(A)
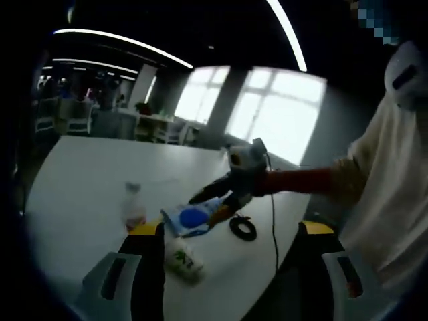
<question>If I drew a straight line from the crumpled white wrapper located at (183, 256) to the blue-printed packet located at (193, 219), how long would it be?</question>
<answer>0.6 feet</answer>
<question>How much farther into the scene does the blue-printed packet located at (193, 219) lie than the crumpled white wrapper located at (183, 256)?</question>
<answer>0.6 feet</answer>
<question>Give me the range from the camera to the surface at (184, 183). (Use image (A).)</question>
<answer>2.2 feet</answer>
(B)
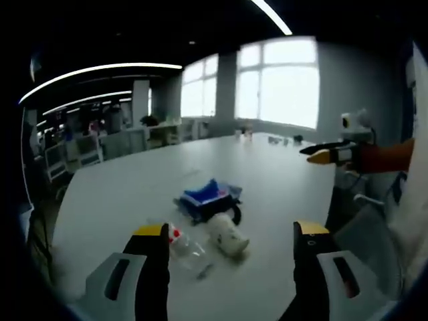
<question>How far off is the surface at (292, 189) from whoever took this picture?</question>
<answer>1.8 feet</answer>
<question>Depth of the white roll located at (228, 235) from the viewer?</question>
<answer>0.8 feet</answer>
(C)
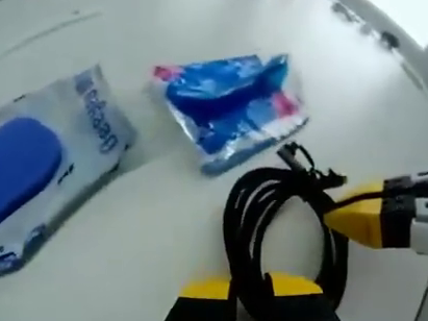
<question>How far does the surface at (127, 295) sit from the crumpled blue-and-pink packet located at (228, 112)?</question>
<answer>0.5 feet</answer>
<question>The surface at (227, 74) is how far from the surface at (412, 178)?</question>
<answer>0.6 feet</answer>
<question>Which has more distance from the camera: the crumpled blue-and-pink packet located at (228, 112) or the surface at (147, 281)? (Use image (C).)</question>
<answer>The crumpled blue-and-pink packet located at (228, 112)</answer>
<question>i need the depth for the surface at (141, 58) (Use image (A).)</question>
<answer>10.5 feet</answer>
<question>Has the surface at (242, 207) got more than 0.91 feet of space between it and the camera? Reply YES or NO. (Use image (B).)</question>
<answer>YES</answer>
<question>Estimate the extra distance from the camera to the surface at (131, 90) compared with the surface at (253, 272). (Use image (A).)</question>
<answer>12.0 feet</answer>
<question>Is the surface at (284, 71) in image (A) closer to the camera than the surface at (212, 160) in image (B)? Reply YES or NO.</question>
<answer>NO</answer>
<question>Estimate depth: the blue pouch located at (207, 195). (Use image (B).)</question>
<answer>1.4 feet</answer>
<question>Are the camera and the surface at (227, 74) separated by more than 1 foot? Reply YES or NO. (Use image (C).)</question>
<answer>NO</answer>
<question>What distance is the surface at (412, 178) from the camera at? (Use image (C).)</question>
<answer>0.4 feet</answer>
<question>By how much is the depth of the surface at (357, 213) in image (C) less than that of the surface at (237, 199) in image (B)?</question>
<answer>1.0 feet</answer>
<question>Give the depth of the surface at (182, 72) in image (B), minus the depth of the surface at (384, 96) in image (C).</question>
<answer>11.4 feet</answer>
